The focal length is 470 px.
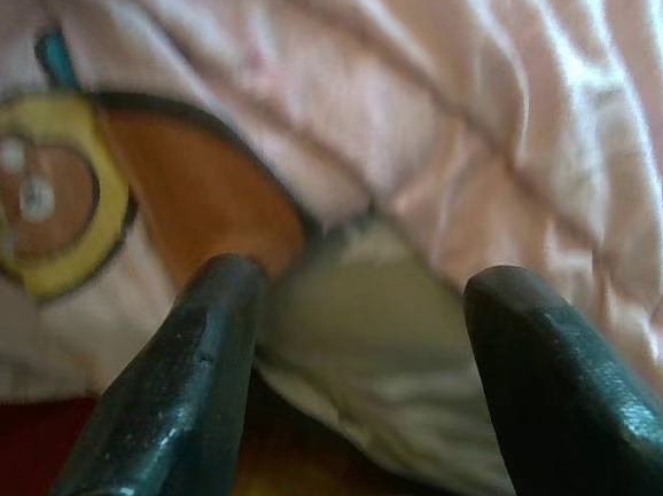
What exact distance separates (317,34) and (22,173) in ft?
0.425

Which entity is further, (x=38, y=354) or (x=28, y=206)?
(x=38, y=354)

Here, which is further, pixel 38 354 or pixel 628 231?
pixel 38 354

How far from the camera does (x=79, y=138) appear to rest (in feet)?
0.581

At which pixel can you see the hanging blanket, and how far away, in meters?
(445,109), 0.193 meters

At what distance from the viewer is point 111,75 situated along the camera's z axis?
0.577 feet

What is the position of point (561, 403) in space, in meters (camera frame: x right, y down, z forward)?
(0.032, 0.022, 0.063)

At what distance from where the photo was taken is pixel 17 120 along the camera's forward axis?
0.178m

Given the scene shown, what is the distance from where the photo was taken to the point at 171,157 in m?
0.178

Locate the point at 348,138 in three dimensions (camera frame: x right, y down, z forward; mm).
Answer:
(6, -45, 188)

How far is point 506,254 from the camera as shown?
194mm

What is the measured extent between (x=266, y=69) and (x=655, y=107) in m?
0.172

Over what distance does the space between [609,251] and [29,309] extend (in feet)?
0.825

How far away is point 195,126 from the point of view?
0.580 ft

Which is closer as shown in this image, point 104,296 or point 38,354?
point 104,296

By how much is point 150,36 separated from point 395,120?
0.101m

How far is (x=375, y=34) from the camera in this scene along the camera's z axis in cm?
19.2

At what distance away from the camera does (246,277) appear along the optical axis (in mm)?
92
